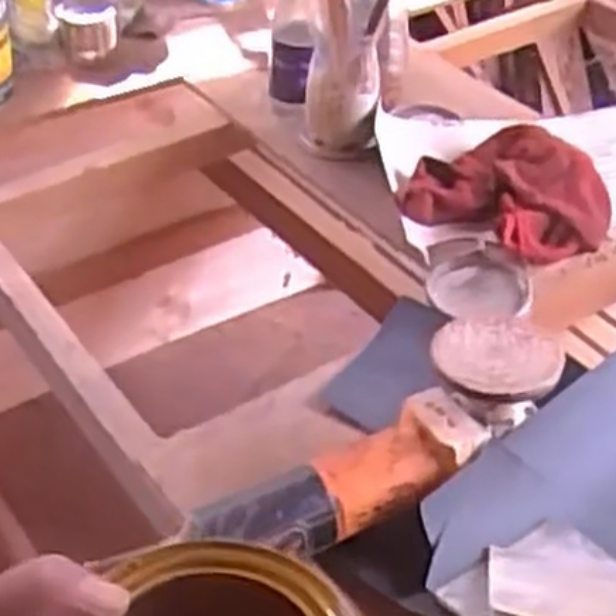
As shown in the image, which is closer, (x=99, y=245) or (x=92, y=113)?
(x=92, y=113)

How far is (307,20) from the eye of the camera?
1163 mm

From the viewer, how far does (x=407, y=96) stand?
124.9cm

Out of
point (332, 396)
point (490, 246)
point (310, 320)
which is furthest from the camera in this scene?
point (310, 320)

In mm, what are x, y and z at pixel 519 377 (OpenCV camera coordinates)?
(140, 46, 736)

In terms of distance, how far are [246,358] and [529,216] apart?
43.53 inches

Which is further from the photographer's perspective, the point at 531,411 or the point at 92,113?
the point at 92,113

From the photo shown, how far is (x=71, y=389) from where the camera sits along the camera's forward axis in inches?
34.19

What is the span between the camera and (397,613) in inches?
28.23

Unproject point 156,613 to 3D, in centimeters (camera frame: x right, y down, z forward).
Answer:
(-5.6, 11.1, 40.2)

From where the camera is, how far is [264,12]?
1.337 meters

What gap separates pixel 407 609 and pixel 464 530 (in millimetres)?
64

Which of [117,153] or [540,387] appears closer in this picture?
[540,387]

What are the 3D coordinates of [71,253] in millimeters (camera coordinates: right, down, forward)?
(-375, -87, 1703)

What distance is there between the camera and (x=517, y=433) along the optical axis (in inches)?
30.51

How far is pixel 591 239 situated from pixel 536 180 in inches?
3.55

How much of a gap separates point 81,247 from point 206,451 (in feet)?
3.203

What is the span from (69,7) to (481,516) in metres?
0.805

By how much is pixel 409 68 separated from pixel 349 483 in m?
0.669

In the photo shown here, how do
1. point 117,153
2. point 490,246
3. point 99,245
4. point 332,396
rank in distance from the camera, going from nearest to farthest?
point 332,396
point 490,246
point 117,153
point 99,245

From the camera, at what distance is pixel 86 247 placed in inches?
68.78

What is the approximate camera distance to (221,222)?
6.267 feet

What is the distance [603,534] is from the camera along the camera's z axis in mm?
789
